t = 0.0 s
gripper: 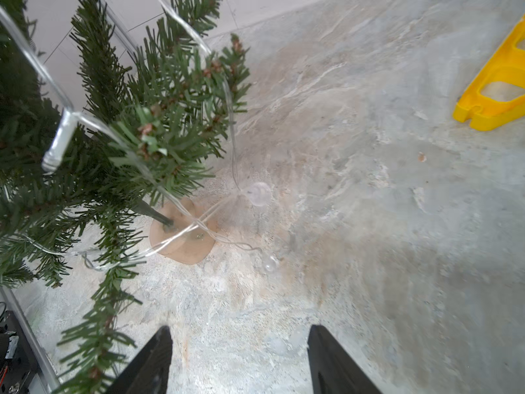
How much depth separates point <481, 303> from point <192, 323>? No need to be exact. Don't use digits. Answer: seventy-four millimetres
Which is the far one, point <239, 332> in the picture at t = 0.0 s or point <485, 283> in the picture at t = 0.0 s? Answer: point <239, 332> in the picture at t = 0.0 s
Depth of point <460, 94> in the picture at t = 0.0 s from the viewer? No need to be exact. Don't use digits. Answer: two hundred fifty-nine millimetres
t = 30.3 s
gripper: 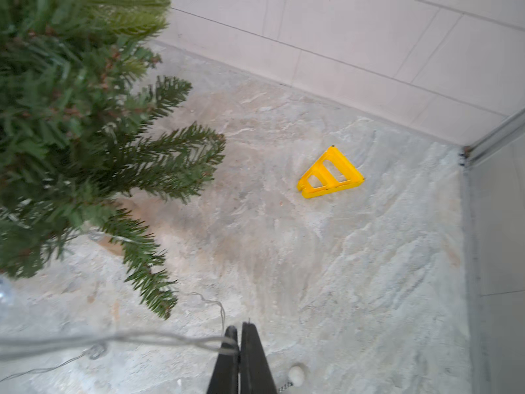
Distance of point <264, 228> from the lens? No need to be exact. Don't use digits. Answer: three hundred ninety-one millimetres
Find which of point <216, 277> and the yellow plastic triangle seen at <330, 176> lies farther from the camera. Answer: the yellow plastic triangle seen at <330, 176>
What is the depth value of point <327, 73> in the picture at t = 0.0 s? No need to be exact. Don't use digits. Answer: three hundred fifty-four millimetres
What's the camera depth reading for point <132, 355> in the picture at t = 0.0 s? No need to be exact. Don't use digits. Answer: two hundred fifty-eight millimetres
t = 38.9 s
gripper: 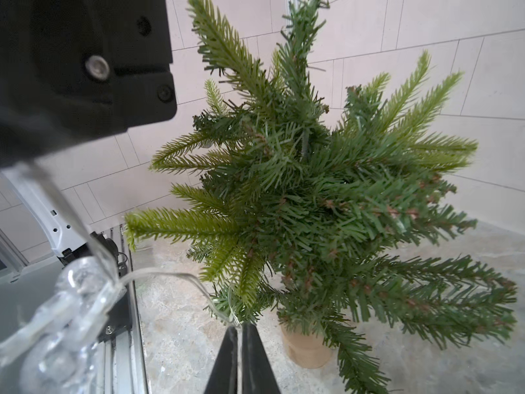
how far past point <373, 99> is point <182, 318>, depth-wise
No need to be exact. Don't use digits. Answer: two hundred three millimetres
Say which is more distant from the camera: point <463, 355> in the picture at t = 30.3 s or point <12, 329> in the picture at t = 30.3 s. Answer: point <463, 355> in the picture at t = 30.3 s
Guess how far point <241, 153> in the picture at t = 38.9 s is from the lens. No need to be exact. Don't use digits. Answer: one hundred seventy-nine millimetres
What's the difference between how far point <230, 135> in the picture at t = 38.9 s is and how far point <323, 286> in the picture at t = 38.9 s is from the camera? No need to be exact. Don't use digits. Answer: fifty-six millimetres
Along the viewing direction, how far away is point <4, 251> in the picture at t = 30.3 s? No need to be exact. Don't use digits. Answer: one hundred eight millimetres
